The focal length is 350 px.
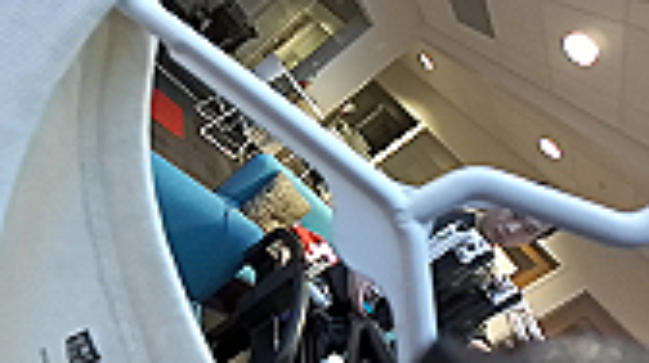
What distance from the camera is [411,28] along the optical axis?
12.698ft

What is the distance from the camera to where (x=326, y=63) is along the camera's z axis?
3855 millimetres

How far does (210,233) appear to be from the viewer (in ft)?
3.504

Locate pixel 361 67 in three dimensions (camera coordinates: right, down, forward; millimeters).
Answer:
(476, -1428, 3994)

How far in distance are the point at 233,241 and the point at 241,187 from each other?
0.713 meters

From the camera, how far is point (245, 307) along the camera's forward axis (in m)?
0.872

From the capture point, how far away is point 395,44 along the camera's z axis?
3.932 meters

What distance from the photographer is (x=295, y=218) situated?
2006mm

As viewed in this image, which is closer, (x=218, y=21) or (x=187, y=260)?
(x=187, y=260)

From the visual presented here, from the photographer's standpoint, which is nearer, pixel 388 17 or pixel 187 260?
pixel 187 260

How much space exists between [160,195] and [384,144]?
12.099 feet

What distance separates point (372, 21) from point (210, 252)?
3.445 metres

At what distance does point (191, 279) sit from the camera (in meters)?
1.118

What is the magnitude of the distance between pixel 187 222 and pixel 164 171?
0.528 feet

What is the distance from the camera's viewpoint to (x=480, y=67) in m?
3.252

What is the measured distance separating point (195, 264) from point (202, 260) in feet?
0.088

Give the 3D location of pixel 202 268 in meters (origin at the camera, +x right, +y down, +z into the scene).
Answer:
(-0.374, 0.247, 1.105)

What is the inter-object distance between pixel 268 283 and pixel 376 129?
3767 millimetres

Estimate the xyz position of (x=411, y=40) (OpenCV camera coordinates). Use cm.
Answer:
(104.9, -173.0, 396.3)

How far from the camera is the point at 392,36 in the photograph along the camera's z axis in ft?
12.711
